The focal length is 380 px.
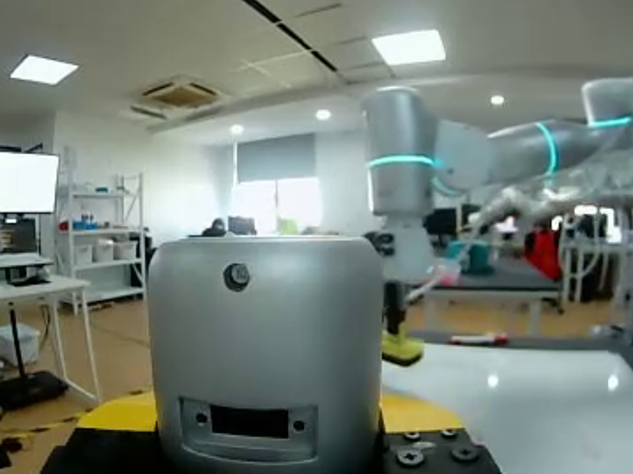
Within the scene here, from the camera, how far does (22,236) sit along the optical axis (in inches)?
66.52

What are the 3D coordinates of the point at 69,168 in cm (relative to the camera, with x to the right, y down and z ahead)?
(-291.8, -82.3, 371.5)

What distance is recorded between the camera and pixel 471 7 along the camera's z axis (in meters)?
2.324

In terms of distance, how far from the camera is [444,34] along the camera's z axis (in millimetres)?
2816

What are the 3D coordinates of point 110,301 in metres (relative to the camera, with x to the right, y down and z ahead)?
(-2.663, 0.856, 4.304)

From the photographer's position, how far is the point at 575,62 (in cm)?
286.9

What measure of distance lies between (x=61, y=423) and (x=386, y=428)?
2113 mm

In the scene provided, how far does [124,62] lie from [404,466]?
12.547ft

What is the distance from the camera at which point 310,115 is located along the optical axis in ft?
15.829

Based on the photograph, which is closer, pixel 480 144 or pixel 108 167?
pixel 480 144

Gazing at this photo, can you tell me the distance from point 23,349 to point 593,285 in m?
5.865

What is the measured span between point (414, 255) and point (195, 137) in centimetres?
547.7

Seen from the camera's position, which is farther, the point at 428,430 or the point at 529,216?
the point at 529,216

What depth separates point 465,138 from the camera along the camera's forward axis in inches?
20.84

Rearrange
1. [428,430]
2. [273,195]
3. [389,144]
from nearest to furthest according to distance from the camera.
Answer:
[428,430] < [389,144] < [273,195]

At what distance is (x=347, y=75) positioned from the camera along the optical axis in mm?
3816

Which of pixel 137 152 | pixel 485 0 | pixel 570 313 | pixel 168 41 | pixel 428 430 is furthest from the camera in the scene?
pixel 137 152

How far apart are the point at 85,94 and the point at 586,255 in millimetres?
6351

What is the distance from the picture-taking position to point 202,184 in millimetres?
5744

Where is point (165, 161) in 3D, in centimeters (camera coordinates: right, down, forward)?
(-224.5, -113.4, 520.5)

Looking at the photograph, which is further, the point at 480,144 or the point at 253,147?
the point at 253,147

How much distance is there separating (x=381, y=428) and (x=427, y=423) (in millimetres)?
12

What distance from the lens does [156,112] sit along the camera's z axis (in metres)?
4.494
